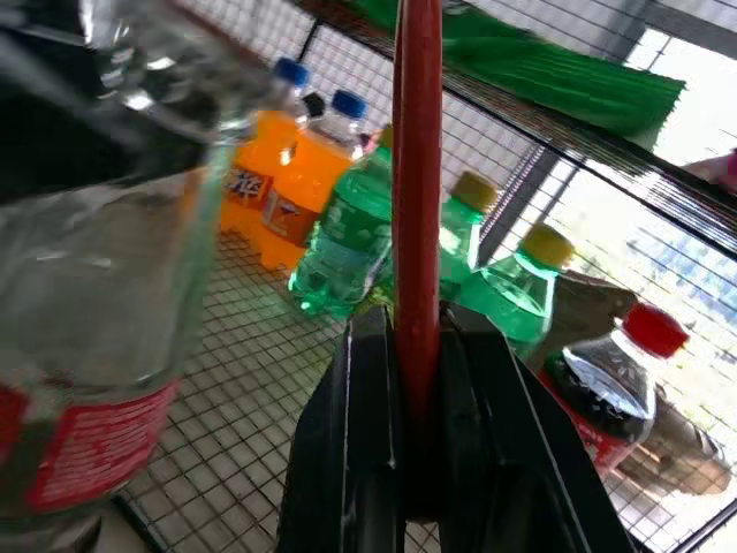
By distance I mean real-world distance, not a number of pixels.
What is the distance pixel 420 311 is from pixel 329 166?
0.311m

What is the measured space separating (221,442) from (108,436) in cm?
12.3

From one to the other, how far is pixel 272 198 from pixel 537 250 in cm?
21.4

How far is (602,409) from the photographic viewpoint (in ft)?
0.753

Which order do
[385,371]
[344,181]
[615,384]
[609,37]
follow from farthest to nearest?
[609,37]
[344,181]
[615,384]
[385,371]

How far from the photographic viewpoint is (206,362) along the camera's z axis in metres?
0.271

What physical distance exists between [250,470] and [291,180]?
0.228 meters

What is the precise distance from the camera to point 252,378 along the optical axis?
0.916ft

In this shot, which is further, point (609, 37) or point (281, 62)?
point (609, 37)

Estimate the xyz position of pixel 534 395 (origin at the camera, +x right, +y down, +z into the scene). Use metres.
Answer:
(0.025, 0.018, 0.066)

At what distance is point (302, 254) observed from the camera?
384 millimetres

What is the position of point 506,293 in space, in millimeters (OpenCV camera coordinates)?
(87, 11, 281)

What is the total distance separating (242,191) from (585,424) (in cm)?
30.9

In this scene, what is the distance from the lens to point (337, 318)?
14.57 inches

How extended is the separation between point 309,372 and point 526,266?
0.519 feet

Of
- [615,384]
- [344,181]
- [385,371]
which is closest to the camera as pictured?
[385,371]

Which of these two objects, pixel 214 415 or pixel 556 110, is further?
pixel 214 415

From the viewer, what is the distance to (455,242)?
30.8 centimetres

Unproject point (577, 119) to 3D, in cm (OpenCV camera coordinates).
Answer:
(6.9, -5.1, 14.6)

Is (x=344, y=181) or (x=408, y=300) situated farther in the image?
(x=344, y=181)

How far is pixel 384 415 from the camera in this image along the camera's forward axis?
6.1 cm

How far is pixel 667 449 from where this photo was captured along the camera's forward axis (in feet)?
1.324

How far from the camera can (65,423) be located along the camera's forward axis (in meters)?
0.107
